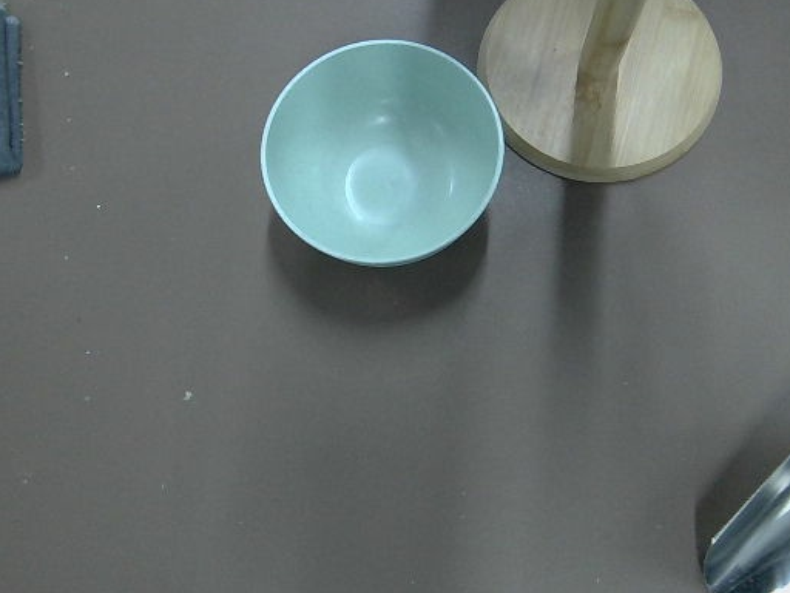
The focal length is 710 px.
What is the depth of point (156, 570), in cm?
39.4
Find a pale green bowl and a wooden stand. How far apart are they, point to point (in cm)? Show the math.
Pale green bowl: at (381, 159), depth ≈ 43.7 cm
Wooden stand: at (600, 65), depth ≈ 42.2 cm
Offset across the image ≈ 14.1 cm
Depth offset = 43.7 - 42.2 = 1.5 cm
Total distance = sqrt(offset across the image^2 + depth offset^2) = sqrt(14.1^2 + 1.5^2) = 14.2 cm
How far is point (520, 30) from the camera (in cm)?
45.2
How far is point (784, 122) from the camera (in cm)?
43.8
